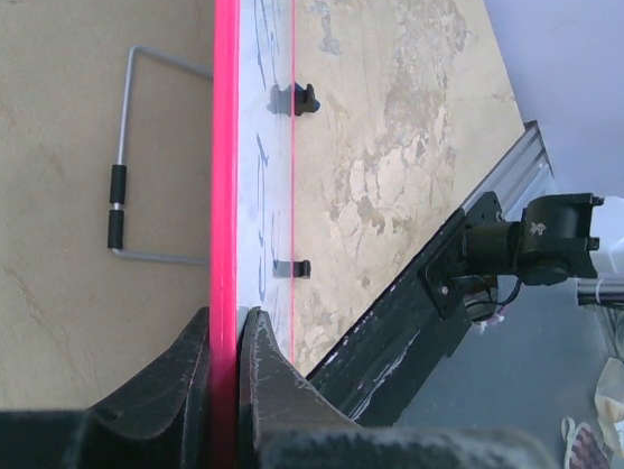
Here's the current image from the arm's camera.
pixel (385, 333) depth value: 20.0 inches
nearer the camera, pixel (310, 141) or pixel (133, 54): pixel (133, 54)
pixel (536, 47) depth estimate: 28.9 inches
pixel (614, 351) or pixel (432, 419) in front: pixel (432, 419)
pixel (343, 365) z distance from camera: 18.3 inches
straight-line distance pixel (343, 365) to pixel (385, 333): 2.7 inches
